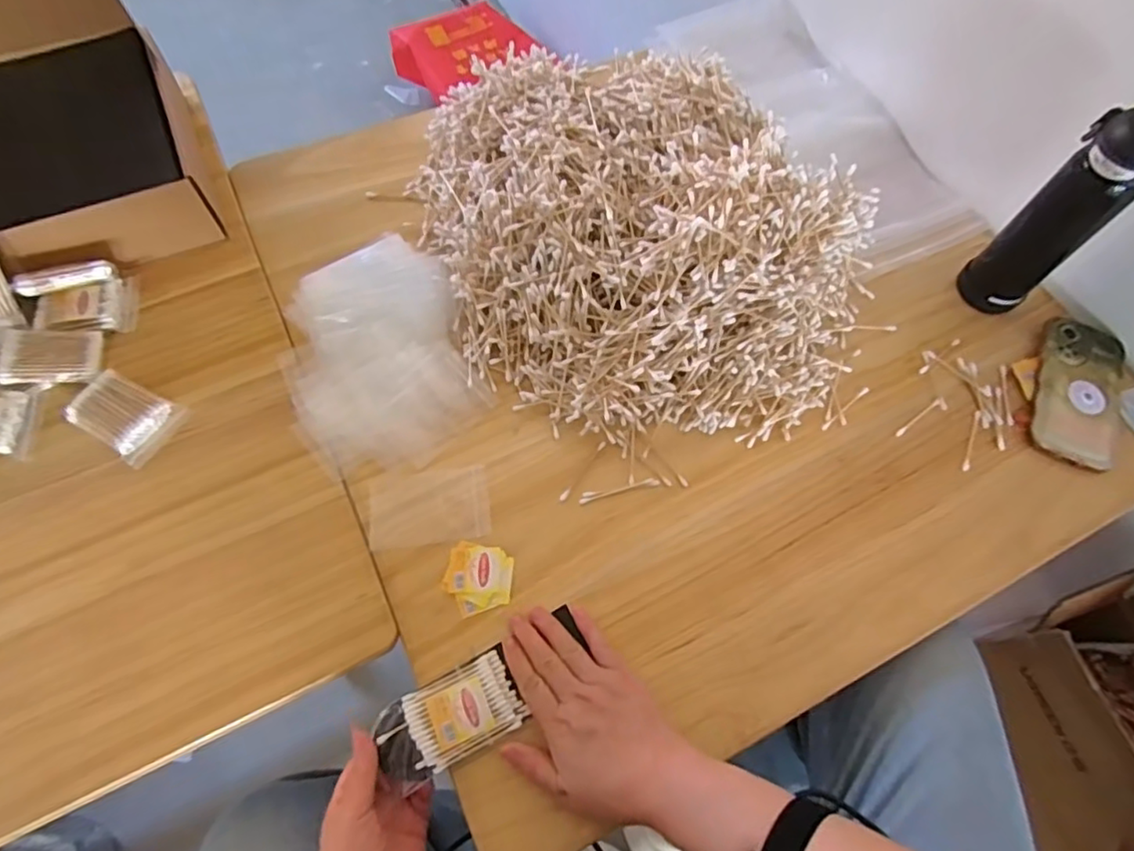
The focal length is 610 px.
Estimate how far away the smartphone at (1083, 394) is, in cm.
62.2
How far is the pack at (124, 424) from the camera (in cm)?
55.9
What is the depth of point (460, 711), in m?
0.458
